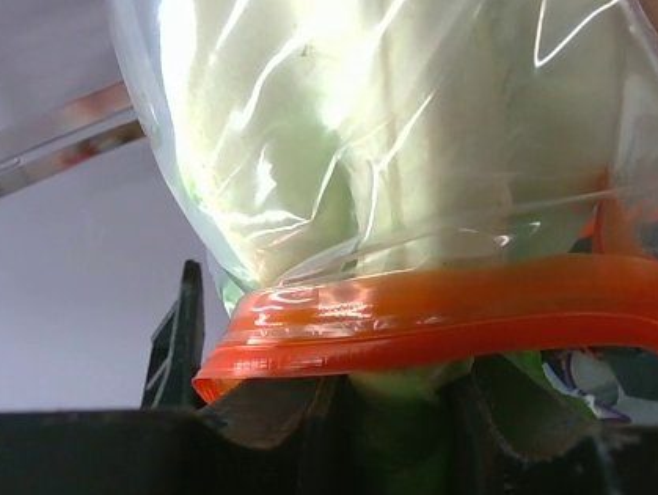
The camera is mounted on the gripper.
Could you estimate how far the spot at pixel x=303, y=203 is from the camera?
approx. 11.0cm
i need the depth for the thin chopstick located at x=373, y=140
not in this picture
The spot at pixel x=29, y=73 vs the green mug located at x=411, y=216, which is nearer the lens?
no green mug in this image
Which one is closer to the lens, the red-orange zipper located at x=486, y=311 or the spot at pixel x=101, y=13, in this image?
the red-orange zipper located at x=486, y=311
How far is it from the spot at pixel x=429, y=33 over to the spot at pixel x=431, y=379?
approx. 5.5cm
